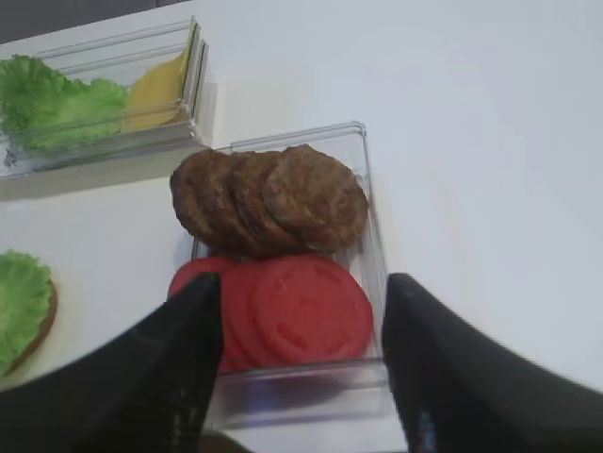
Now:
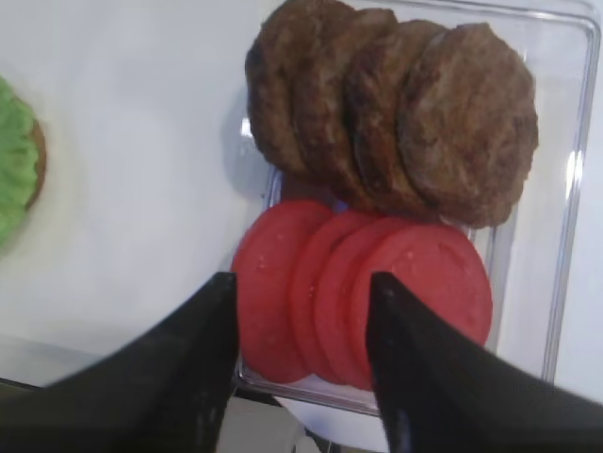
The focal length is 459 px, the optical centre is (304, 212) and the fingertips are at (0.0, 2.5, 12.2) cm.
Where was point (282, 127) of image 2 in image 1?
[192, 207]
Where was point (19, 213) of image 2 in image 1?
[34, 331]
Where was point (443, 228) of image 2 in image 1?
[316, 257]
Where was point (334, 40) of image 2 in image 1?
[217, 161]
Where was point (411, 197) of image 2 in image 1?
[280, 231]
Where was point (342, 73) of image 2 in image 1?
[225, 175]
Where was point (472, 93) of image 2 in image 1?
[306, 176]
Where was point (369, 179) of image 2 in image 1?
[252, 227]
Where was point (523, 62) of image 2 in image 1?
[340, 162]
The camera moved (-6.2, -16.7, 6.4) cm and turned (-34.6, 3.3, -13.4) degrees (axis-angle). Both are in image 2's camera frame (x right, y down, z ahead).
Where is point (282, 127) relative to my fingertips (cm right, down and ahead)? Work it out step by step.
Match in image 1: (192, 207)
Lens distortion: small
With the camera's turn undone = (192, 207) rotated by (34.6, -3.3, 13.4) degrees = (176, -154)
Disparity in y = -154 − 127 = -281 px
Pixels from centre = -154 − 212 = -366 px
Depth = (focal length × move down − pixels from centre × move ahead) / disparity = (459 × (-16.7) − (-366) × 6.4) / (-281) = (-7665.3 − (-2342.4)) / (-281) = -5322.9 / (-281) = 18.9 cm
Right of the camera = (x − centre x) × depth / focal length = (282 − 304) × 18.9 / 459 = -0.9 cm
Down from the camera = (y − centre y) × depth / focal length = (127 − 212) × 18.9 / 459 = -3.5 cm
From the fingertips = (right, down, depth) − fingertips = (-0.9, -3.5, 18.9) − (0.0, 2.5, 12.2) = (-0.9, -6.0, 6.7) cm
Is that point where the fingertips would close? no
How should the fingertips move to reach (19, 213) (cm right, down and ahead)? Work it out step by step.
Match in image 1: (34, 331)
Lens distortion: small
With the camera's turn undone = (34, 331) rotated by (34.6, -3.3, 13.4) degrees = (-13, -34)
Disparity in y = -34 − 213 = -247 px
Pixels from centre = -34 − 212 = -246 px
Depth = (focal length × move down − pixels from centre × move ahead) / disparity = (459 × (-16.7) − (-246) × 6.4) / (-247) = (-7665.3 − (-1574.4)) / (-247) = -6090.9 / (-247) = 24.7 cm
Right of the camera = (x − centre x) × depth / focal length = (19 − 304) × 24.7 / 459 = -15.3 cm
Down from the camera = (y − centre y) × depth / focal length = (213 − 212) × 24.7 / 459 = 0.1 cm
From the fingertips = (right, down, depth) − fingertips = (-15.3, 0.1, 24.7) − (0.0, 2.5, 12.2) = (-15.3, -2.4, 12.5) cm
Is that point where the fingertips would close? no
